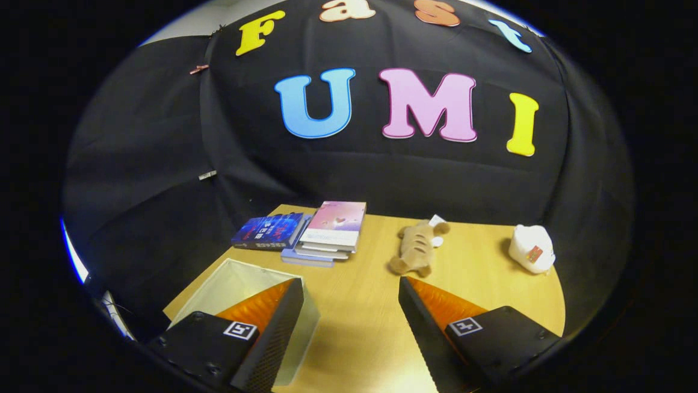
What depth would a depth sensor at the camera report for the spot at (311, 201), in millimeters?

Around 939 millimeters.

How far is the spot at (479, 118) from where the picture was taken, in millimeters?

Around 548 millimeters.

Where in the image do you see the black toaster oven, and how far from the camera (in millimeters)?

I don't see the black toaster oven anywhere in the frame.

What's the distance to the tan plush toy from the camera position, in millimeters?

Around 488 millimeters.

